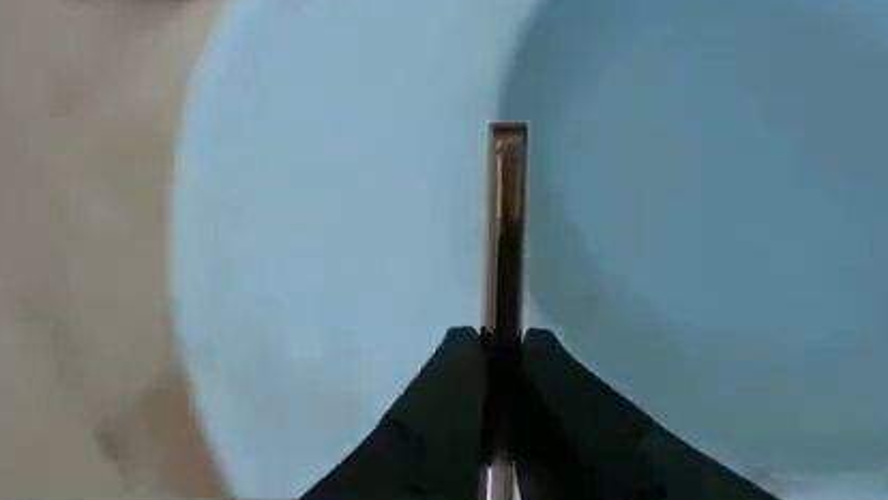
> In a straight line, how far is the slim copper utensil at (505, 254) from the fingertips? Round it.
approximately 0.02 meters
